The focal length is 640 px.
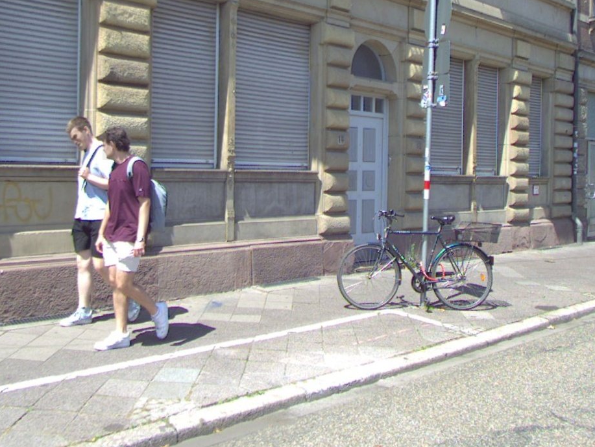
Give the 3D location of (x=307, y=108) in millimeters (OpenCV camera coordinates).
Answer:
(137, -1536, 8876)

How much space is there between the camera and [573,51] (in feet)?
45.5

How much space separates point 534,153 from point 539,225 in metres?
1.50

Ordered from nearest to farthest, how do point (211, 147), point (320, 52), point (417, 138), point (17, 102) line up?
point (17, 102)
point (211, 147)
point (320, 52)
point (417, 138)

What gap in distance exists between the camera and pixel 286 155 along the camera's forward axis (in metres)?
8.67

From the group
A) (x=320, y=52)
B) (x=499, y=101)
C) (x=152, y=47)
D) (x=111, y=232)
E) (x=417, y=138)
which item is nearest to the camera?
(x=111, y=232)

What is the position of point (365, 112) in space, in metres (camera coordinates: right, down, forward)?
(1.03, -1.64, 9.89)

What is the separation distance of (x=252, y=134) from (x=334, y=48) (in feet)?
5.53

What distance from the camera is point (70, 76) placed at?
254 inches

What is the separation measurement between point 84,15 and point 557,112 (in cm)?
1041

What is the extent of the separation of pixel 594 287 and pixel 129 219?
254 inches

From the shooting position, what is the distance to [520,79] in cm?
1245

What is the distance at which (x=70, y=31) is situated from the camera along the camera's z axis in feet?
21.0

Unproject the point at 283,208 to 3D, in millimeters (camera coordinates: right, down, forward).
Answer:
(-184, -185, 8430)

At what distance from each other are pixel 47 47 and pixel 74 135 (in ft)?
3.87

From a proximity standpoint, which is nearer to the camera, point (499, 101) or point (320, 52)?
point (320, 52)

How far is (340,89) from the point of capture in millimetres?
8901

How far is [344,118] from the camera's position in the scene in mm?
8937

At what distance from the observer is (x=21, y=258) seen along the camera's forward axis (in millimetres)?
5969

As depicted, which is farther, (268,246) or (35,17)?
(268,246)

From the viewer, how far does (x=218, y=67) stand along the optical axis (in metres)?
7.75

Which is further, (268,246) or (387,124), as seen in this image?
(387,124)

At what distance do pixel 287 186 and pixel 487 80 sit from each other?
18.4 ft
